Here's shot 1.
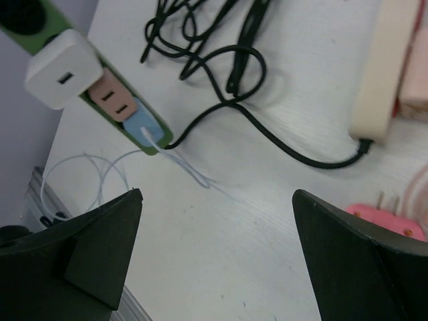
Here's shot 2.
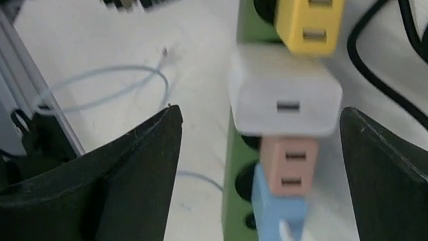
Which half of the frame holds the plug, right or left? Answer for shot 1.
left
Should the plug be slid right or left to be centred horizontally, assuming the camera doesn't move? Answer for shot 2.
left
